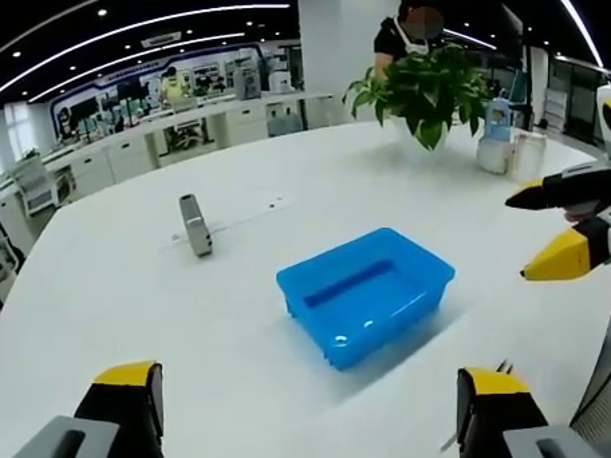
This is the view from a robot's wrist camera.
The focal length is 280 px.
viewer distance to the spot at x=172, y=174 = 81.9 cm
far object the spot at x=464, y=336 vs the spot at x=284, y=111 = the spot at x=284, y=111
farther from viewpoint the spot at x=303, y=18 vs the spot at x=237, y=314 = the spot at x=303, y=18
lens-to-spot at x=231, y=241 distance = 46.6 cm
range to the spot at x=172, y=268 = 41.6 cm
